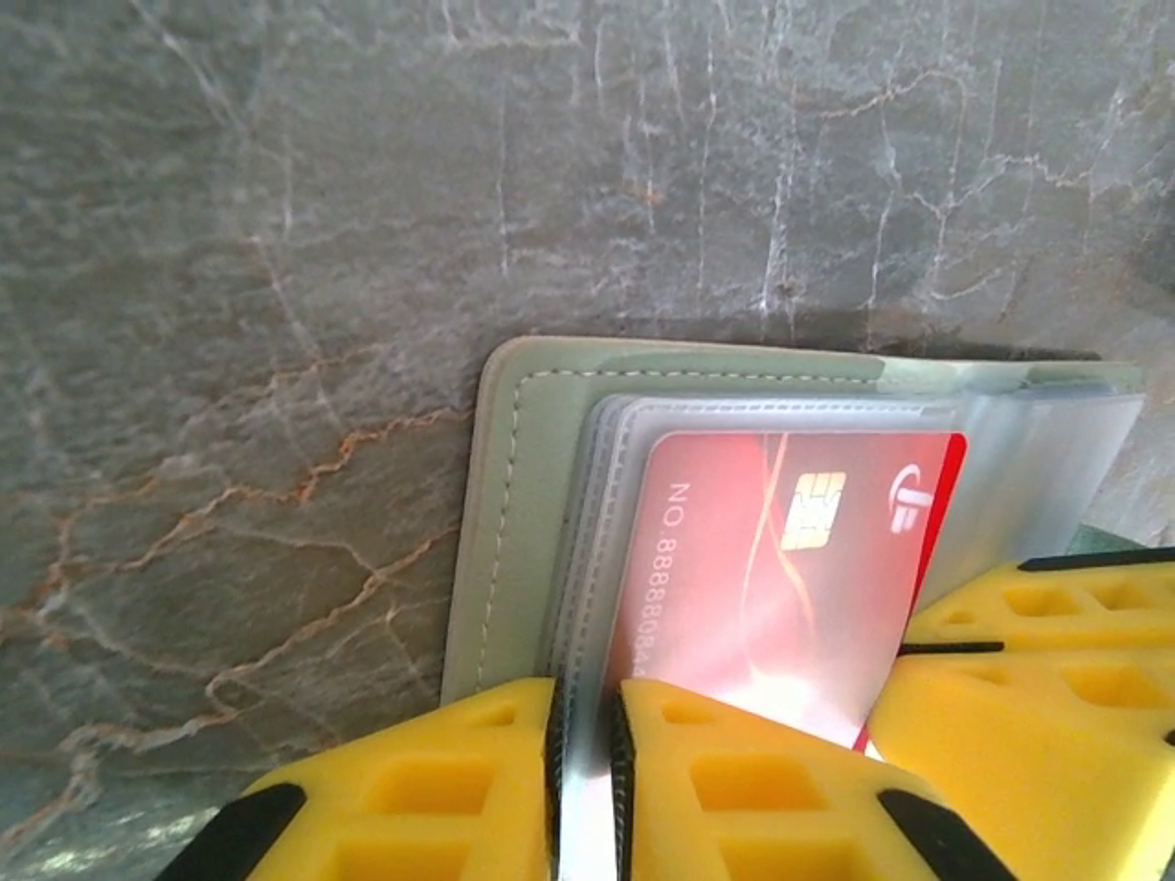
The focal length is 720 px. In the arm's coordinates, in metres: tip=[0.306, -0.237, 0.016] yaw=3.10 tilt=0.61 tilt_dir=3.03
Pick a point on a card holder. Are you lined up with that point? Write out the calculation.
Card holder: at (520, 496)
Going straight down, the gripper lands at: (587, 709)
Gap right in the picture: about -0.004 m
Gap up in the picture: about 0.031 m
Picture right, in the arm's axes = (cos(yaw), sin(yaw)) = (cos(3.10), sin(3.10)) = (-0.999, 0.042)
Picture up, in the arm's axes = (-sin(yaw), cos(yaw)) = (-0.042, -0.999)
Move = gap right * picture right + gap up * picture up = -0.004 * (-0.999, 0.042) + 0.031 * (-0.042, -0.999) = (0.003, -0.031) m
Goal = tip + move = (0.306, -0.237) + (0.003, -0.031) = (0.309, -0.268) m
Distance to move = sqrt(0.003^2 + (-0.031)^2) = 0.031 m
Lined up (within 0.02 m)? 0.031 >= 0.02, so no
